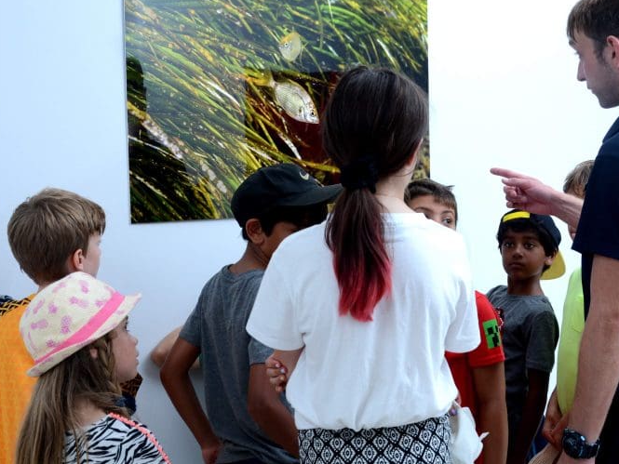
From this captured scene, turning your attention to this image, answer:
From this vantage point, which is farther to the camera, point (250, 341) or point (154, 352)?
point (154, 352)

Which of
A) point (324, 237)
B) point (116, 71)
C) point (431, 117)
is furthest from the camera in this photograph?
point (431, 117)

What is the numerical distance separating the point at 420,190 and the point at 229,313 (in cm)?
67

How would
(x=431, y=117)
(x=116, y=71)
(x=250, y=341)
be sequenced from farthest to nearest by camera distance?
(x=431, y=117) → (x=116, y=71) → (x=250, y=341)

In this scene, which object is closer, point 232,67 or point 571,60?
point 232,67

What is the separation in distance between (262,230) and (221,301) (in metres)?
0.21

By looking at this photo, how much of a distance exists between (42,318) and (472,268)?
1.78 m

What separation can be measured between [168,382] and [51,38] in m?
0.97

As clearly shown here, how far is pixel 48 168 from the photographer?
230cm

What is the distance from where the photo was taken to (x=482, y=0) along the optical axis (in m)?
3.03

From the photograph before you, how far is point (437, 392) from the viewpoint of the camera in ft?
4.80

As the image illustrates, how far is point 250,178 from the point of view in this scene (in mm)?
2165

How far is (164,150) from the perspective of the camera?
7.96 ft

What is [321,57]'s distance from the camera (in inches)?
105

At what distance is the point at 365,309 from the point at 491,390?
67 cm

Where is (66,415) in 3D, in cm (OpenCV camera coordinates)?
(-45, 34, 163)

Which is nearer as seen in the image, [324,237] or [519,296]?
[324,237]

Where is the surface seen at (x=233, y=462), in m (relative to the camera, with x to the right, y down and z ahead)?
(-0.19, 0.58, 2.16)

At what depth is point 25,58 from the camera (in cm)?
226

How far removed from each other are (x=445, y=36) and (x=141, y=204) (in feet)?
4.12

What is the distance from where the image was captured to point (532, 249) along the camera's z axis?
257 cm

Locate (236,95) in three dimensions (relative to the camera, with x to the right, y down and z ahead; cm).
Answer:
(-22, -41, 252)

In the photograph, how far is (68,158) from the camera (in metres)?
2.32
